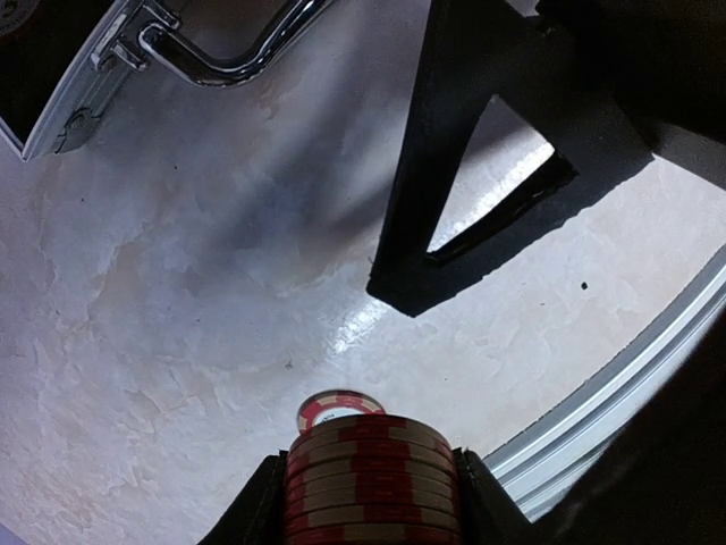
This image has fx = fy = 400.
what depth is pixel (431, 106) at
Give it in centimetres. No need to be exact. About 8 centimetres
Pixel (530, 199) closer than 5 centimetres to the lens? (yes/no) No
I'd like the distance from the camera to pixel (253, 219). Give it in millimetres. About 134 millimetres
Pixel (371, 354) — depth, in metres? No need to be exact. About 0.16 metres
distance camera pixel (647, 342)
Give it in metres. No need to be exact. About 0.16 metres
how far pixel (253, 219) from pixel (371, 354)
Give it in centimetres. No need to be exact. About 7 centimetres
